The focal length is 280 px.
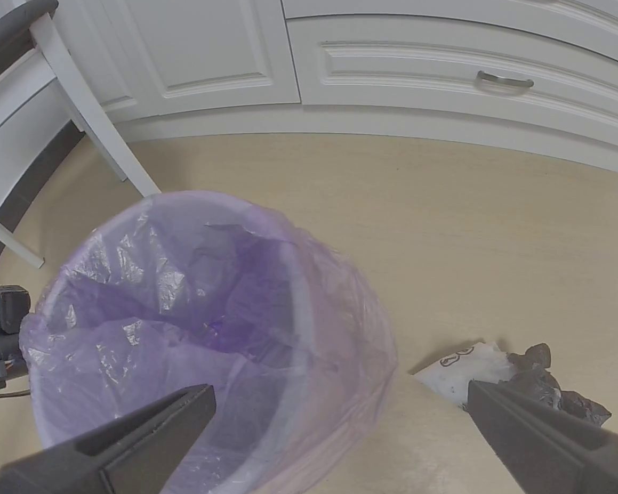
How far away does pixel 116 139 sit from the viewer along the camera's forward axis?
0.32m

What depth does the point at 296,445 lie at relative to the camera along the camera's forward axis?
0.395 feet

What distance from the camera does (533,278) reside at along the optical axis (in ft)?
1.16

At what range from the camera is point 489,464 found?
240 millimetres

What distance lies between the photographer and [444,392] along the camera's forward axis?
274mm

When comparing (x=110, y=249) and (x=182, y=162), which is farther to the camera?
(x=182, y=162)

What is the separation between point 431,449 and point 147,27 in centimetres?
88.0

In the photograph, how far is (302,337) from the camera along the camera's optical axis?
0.14 metres

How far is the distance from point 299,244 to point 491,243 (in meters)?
0.38

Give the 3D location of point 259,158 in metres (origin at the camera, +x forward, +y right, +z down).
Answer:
(0.612, -0.114, -0.201)

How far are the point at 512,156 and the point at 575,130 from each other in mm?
152

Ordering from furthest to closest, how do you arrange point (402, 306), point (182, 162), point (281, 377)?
point (182, 162)
point (402, 306)
point (281, 377)

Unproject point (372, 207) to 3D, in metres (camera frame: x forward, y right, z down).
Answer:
(0.482, 0.114, -0.071)

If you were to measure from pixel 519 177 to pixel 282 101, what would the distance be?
0.53 m

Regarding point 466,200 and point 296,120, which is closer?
point 466,200

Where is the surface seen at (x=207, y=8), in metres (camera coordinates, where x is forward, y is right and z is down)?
(0.406, -0.199, -0.441)

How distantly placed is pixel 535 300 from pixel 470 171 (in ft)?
0.92

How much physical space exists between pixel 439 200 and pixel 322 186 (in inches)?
8.73

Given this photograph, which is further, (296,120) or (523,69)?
(296,120)

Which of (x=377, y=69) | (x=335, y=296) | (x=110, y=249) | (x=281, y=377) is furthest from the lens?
(x=377, y=69)

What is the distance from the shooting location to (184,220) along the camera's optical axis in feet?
0.71

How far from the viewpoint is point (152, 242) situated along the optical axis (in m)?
0.22

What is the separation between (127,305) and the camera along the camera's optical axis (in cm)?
22.3
